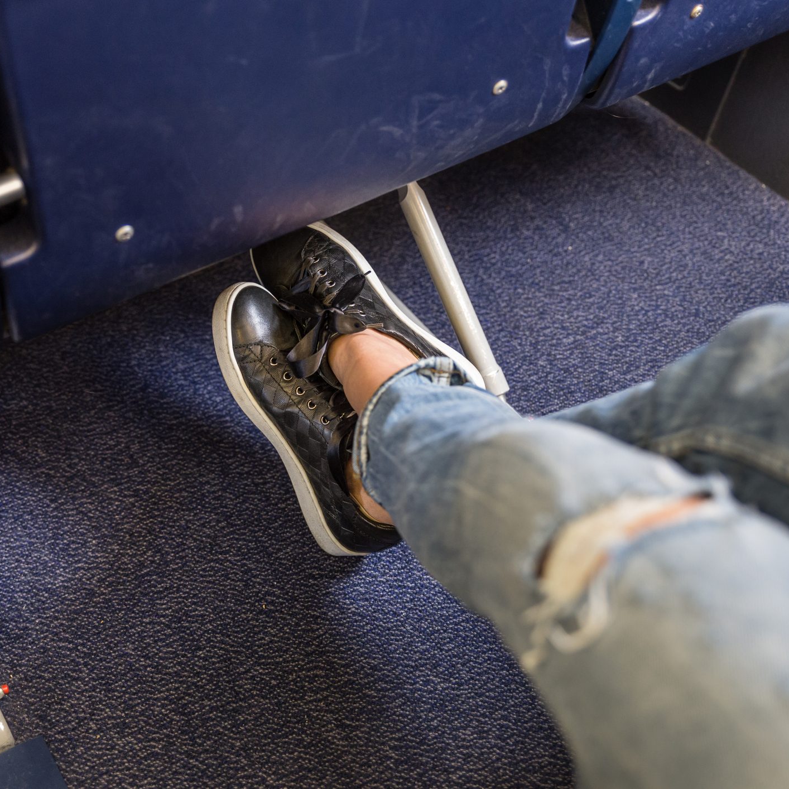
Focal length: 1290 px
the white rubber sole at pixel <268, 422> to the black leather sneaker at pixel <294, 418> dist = 2.6 cm
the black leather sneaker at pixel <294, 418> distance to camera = 109.8 cm
